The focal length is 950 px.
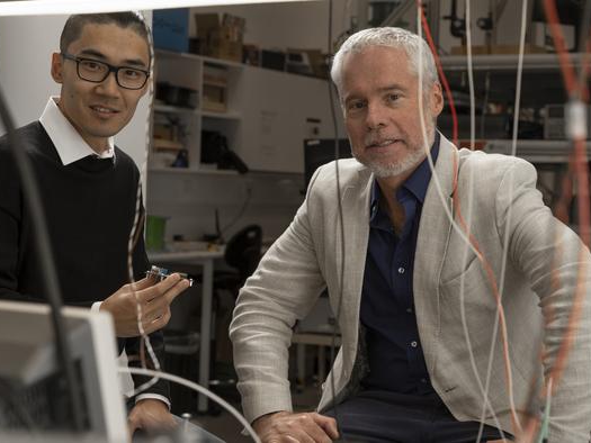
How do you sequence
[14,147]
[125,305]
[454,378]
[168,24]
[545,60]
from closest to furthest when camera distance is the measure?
[14,147] < [125,305] < [454,378] < [545,60] < [168,24]

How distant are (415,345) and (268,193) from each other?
5.12 metres

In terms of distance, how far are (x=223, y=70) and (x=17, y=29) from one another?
3.24m

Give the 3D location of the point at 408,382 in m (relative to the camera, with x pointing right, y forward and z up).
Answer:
(0.21, 1.79, -0.30)

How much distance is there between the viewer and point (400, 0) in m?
4.28

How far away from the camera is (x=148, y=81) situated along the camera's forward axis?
1.86m

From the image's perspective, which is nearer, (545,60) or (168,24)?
(545,60)

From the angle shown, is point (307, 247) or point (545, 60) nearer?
point (307, 247)

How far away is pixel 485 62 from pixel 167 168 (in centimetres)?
245

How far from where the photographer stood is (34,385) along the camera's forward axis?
0.68 meters

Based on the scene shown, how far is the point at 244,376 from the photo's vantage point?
1.79 meters

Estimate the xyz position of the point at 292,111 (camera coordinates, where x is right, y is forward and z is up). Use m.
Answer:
(-0.02, 6.60, 0.76)

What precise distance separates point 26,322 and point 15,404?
7 centimetres

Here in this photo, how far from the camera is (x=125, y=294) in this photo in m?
1.46

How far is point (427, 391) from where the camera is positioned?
177 centimetres

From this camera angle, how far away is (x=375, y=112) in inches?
70.0

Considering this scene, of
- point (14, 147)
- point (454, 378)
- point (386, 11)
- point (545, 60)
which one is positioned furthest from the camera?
point (386, 11)

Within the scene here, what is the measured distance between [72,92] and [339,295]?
635 mm

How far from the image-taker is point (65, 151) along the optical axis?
1807 millimetres

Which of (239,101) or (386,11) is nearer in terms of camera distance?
(386,11)

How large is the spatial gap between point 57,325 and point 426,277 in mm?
1147

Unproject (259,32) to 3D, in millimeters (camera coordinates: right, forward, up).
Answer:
(-266, 7039, 1399)

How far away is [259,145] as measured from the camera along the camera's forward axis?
6.33 m
